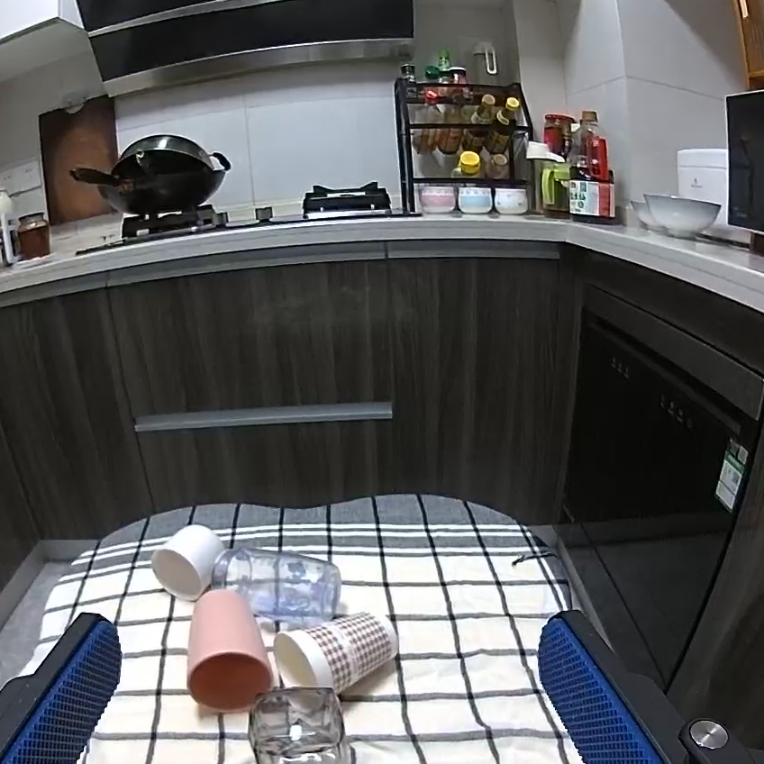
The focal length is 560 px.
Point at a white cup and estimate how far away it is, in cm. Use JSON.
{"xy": [187, 561], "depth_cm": 56.1}
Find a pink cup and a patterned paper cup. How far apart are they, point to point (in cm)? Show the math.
Pink cup: pixel (227, 651), depth ~ 42.3 cm
Patterned paper cup: pixel (339, 651), depth ~ 43.8 cm
Gap across the image ~ 9.0 cm
Depth gap = 43.8 - 42.3 = 1.5 cm
Distance = sqrt(gap across the image**2 + depth gap**2) = sqrt(9.0**2 + 1.5**2) = 9.1 cm
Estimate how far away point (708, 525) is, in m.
0.611
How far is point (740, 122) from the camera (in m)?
0.574
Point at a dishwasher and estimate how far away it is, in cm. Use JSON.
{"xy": [662, 432], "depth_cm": 73.6}
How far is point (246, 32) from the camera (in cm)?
115.0
